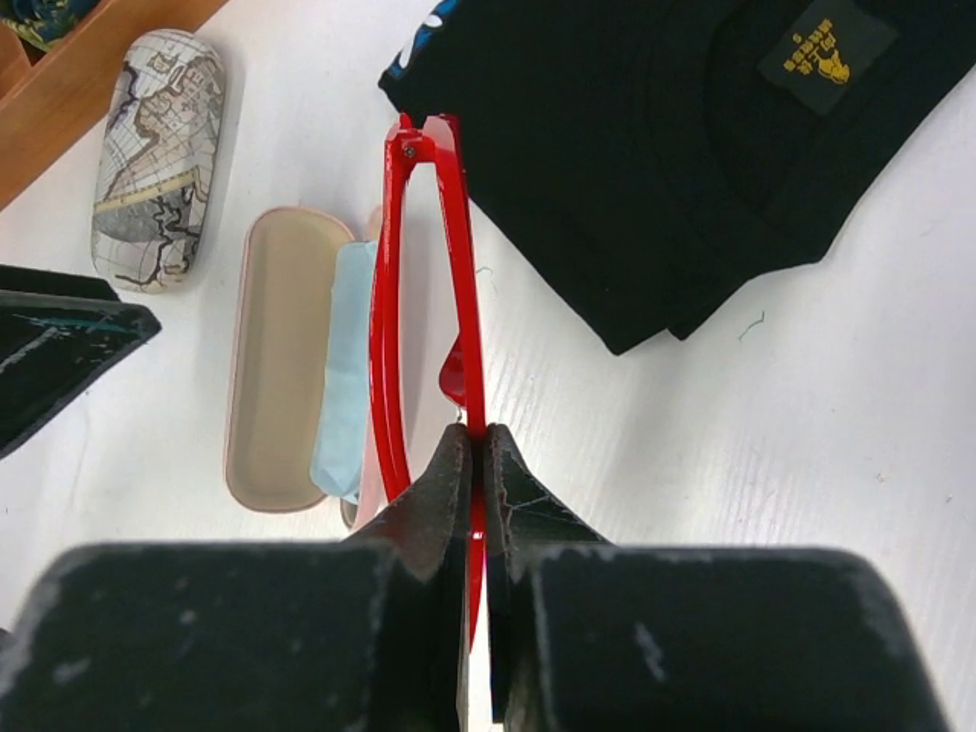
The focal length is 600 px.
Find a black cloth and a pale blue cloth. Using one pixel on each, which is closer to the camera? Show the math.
Black cloth: at (651, 153), depth ≈ 27.1 cm
Pale blue cloth: at (343, 418), depth ≈ 32.9 cm
Depths: 27.1 < 32.9
Closer: black cloth
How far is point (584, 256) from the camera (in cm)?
28.0
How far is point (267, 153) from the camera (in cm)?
35.8
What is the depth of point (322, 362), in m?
0.33
